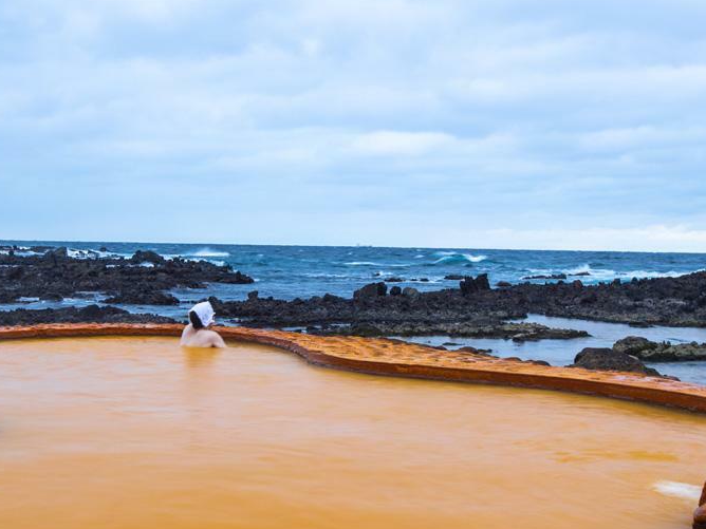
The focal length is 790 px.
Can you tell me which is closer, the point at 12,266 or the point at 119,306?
the point at 119,306

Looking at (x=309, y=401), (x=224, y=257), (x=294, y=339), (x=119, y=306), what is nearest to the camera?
(x=309, y=401)

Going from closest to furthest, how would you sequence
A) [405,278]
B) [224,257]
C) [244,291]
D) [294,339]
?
1. [294,339]
2. [244,291]
3. [405,278]
4. [224,257]

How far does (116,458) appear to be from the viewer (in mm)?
4319

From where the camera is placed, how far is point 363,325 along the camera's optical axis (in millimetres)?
18202

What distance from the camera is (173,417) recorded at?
17.8 ft

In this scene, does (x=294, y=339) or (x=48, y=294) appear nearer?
(x=294, y=339)

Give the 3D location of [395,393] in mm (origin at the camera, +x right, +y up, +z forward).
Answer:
(356, -1109, 6854)

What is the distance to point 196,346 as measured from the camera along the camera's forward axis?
29.7 feet

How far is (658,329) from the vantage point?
66.8 feet

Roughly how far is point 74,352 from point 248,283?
93.1ft

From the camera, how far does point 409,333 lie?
17.8 m

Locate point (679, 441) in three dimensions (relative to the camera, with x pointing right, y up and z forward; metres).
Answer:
(2.16, -1.19, 5.50)

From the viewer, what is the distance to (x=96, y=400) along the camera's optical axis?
592 centimetres

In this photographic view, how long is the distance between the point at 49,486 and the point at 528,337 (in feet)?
47.5

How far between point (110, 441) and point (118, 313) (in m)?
15.6

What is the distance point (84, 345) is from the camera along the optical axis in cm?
906

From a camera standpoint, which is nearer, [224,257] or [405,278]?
[405,278]

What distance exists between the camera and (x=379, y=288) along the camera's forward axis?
25992mm

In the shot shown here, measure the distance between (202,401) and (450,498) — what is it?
8.79 feet

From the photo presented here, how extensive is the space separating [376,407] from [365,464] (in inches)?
67.9

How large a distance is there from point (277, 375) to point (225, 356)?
1284 mm

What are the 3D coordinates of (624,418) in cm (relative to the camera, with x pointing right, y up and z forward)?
(203, -117, 617)
